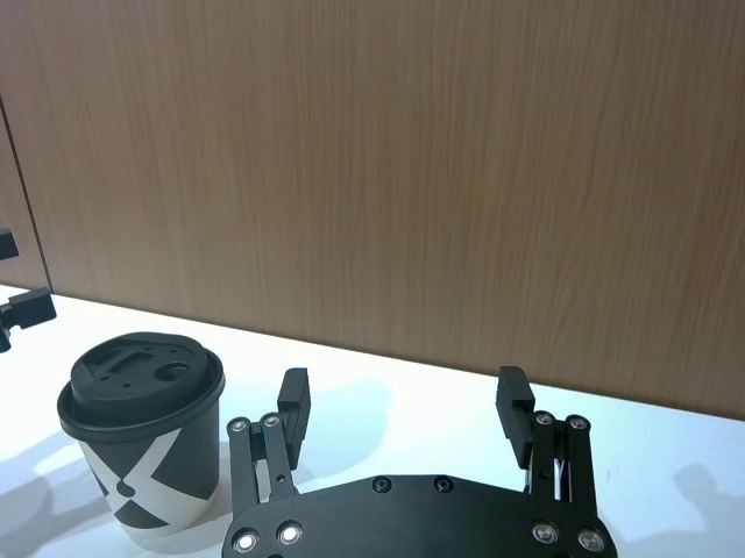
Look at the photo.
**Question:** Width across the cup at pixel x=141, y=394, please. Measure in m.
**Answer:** It measures about 0.083 metres.

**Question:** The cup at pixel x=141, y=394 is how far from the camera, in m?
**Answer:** It's roughly 0.239 metres from the lens.

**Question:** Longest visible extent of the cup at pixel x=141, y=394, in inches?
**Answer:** Looks like 4.8 inches.

